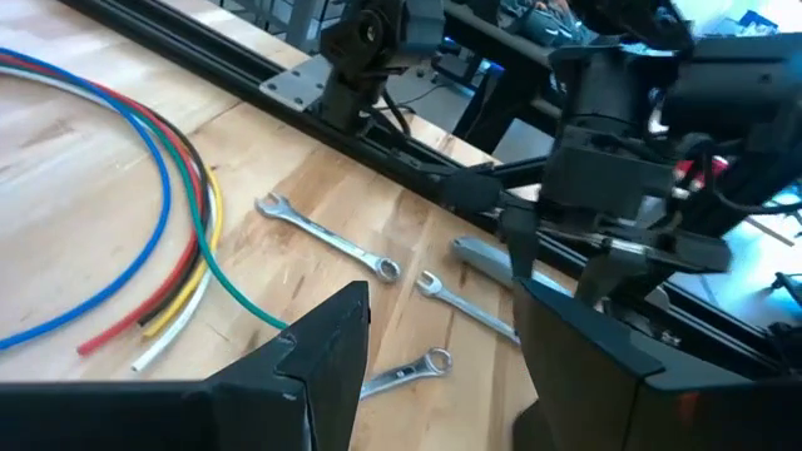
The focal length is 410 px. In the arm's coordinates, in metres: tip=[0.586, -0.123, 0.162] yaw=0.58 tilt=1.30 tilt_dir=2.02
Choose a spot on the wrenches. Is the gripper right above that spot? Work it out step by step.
Wrenches: pixel (328, 238)
Spot straight below the gripper: below the picture
Gap right in the picture ~ -0.012 m
Gap up in the picture ~ 0.182 m
Picture right, in the arm's axes = (cos(yaw), sin(yaw)) = (cos(0.58), sin(0.58)) = (0.836, 0.548)
Picture up, in the arm's axes = (-sin(yaw), cos(yaw)) = (-0.548, 0.836)
Move = gap right * picture right + gap up * picture up = -0.012 * (0.836, 0.548) + 0.182 * (-0.548, 0.836) = (-0.110, 0.146) m
Target = tip + move = (0.586, -0.123) + (-0.110, 0.146) = (0.476, 0.023) m
Length of the move = sqrt((-0.110)**2 + 0.146**2) = 0.183 m
Lined up (within 0.02 m)? 0.183 >= 0.02, so no
